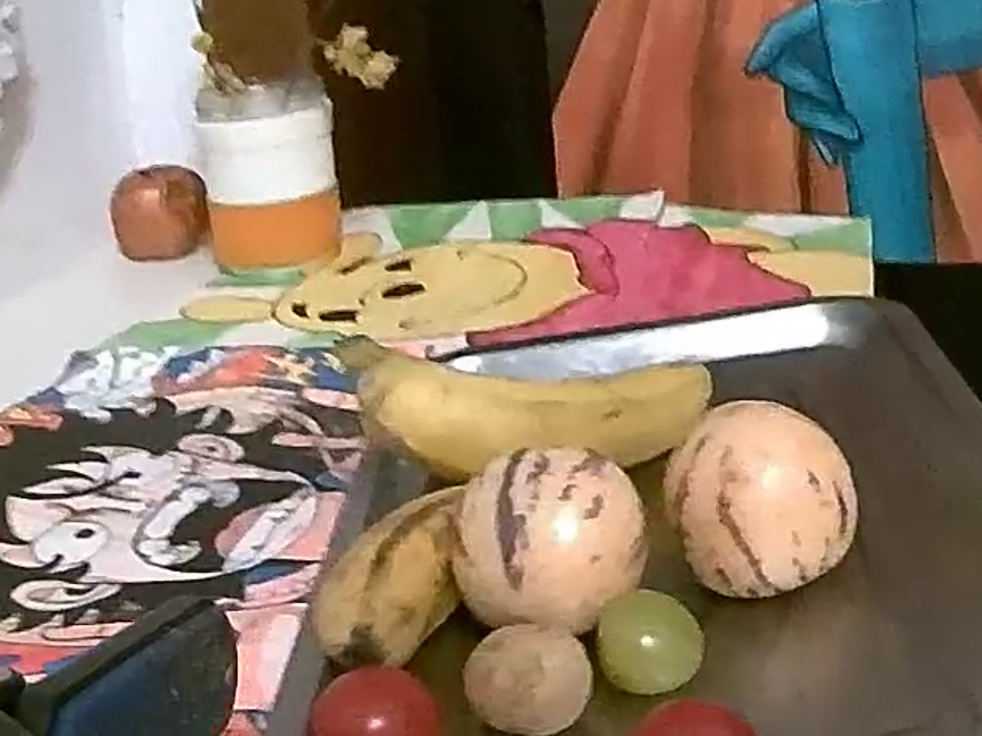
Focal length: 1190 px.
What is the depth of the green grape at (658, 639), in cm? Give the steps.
True span ≈ 2.6 cm
Edge pixels: (599, 663), (699, 623)
Span in pixels = sqrt((699 - 599)^2 + (663 - 623)^2) = 108 px
Distance from the camera = focal length * true span / span in pixels = 1190 * 2.6 / 108 = 28.6 cm
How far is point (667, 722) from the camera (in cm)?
22.5
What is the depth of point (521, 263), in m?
0.652
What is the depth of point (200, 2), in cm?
73.8
